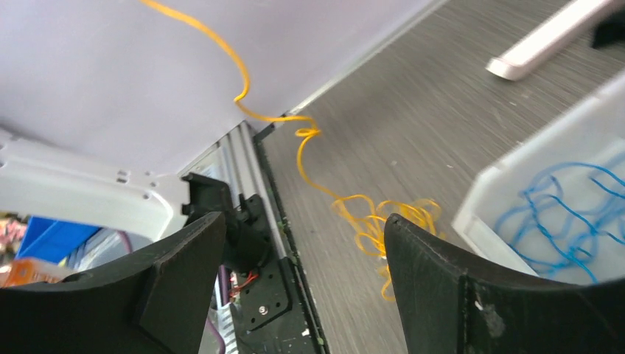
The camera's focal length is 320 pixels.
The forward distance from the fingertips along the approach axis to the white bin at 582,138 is 4.6in.
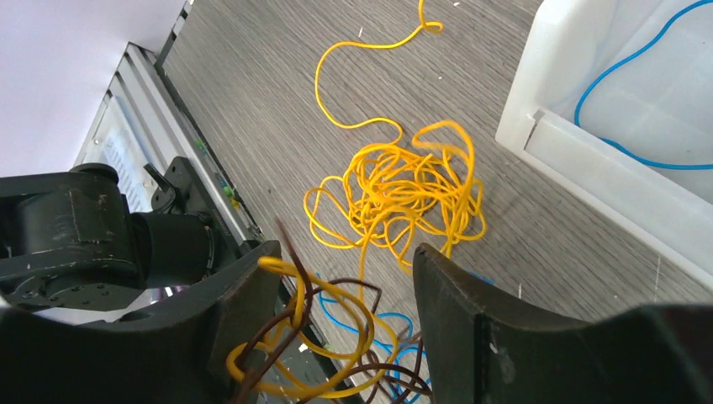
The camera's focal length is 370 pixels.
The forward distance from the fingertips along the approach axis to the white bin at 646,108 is 2.2in.
